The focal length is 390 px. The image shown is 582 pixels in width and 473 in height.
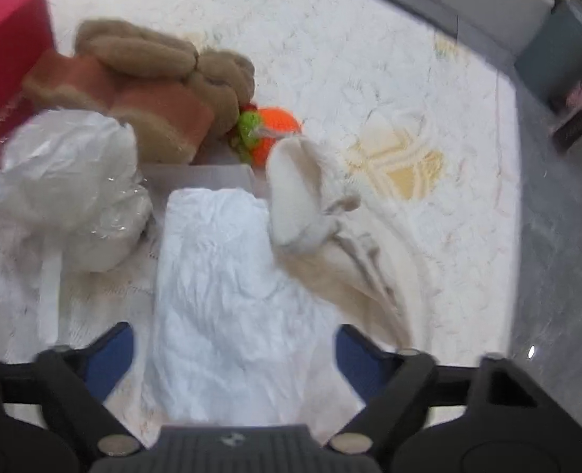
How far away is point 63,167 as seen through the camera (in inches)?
5.42

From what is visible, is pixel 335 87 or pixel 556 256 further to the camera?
pixel 556 256

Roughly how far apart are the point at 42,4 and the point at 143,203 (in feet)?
0.444

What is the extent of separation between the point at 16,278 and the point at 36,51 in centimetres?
13.9

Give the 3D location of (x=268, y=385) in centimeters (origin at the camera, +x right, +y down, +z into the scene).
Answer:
(-0.8, 5.9, 14.8)

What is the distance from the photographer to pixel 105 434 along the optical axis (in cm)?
5.5

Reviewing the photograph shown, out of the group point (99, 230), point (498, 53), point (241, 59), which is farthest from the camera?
point (498, 53)

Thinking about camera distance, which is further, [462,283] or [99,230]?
[462,283]

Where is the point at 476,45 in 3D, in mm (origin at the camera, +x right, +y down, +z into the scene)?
(689, -675, 1197)

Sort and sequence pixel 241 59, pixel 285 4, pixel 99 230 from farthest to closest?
pixel 285 4
pixel 241 59
pixel 99 230

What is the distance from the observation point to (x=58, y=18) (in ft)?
0.931

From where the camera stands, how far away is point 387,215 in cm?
28.4

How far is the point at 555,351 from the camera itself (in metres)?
0.791

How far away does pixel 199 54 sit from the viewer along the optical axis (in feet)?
0.765

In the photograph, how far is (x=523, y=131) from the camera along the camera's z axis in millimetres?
1067

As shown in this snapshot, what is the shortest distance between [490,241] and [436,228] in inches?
2.38

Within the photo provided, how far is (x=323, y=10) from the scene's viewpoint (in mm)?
375

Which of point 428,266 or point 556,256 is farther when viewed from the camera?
point 556,256

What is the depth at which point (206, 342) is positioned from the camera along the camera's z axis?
154 mm

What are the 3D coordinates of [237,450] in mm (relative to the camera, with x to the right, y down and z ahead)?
(-7, 33, 54)

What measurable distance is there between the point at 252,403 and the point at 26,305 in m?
0.149

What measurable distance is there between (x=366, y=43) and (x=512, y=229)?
0.755 feet

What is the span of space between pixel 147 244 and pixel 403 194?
0.190m
